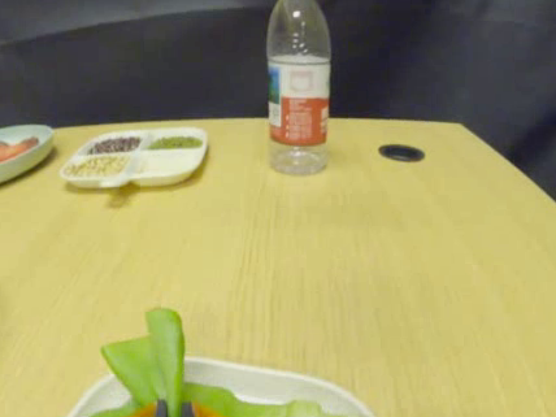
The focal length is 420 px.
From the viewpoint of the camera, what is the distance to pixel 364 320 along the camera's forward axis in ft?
0.783

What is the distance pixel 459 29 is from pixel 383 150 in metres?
0.385

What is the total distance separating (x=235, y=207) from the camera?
1.236ft

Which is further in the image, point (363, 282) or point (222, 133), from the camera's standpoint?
point (222, 133)

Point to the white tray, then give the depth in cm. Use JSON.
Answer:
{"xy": [260, 381], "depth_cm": 18.4}

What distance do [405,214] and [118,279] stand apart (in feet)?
0.824

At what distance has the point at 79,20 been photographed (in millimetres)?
632

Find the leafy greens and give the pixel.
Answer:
(164, 356)

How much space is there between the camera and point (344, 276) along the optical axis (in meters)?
0.281

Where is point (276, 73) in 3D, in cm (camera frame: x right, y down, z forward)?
(0.3, -15.1, 39.0)

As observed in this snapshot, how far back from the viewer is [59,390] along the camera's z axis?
0.570 ft

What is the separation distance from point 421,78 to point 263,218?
0.539 metres

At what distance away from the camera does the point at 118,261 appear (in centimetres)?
28.9

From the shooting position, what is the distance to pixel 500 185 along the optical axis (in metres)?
0.435

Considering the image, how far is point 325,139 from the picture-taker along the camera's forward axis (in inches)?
17.07

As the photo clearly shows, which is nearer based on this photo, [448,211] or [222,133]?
[448,211]

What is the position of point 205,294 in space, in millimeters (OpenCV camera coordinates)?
(-45, 63, 258)

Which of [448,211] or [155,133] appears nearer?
[448,211]

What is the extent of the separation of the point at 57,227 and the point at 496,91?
2.573ft
